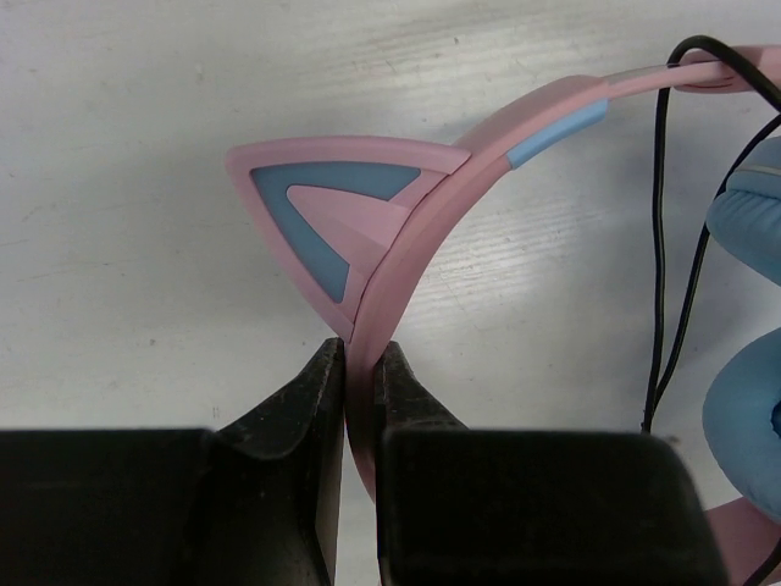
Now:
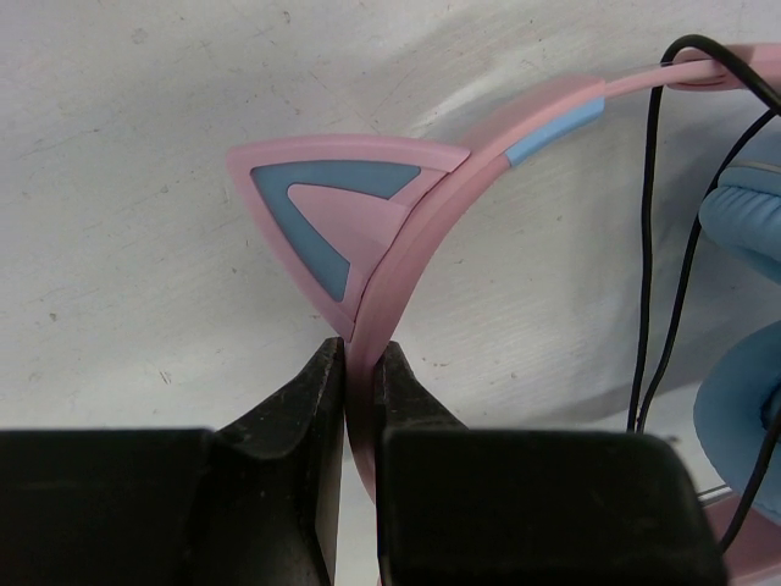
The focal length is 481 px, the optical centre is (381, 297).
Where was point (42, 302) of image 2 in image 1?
[149, 329]
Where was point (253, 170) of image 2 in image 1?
moved
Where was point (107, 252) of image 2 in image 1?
[216, 305]
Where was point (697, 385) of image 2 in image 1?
hidden
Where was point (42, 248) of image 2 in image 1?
[170, 290]
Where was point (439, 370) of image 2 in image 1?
hidden
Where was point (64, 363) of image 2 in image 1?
[142, 380]
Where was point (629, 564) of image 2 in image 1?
on the gripper
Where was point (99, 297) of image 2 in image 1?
[194, 336]
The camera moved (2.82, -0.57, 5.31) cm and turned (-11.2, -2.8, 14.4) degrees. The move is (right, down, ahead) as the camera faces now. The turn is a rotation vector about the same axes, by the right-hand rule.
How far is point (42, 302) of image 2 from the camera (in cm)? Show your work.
Same point in image 1: (149, 329)
Lens distortion: small
Without the rotation = (149, 329) rotated by (11.2, 2.8, -14.4) degrees = (181, 288)
Parallax in x = 181 - 42 = 139 px
Pixels from centre = 181 - 381 = -200 px
Depth = (focal length * move right - pixels from centre * move ahead) / parallax = (481 * 2.82 - (-200) * 5.31) / 139 = (1356.42 - (-1062)) / 139 = 2418.42 / 139 = 17.4 cm
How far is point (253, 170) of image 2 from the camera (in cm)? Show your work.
Same point in image 1: it moved, so can't triangulate
Estimated depth ~ 10.3 cm
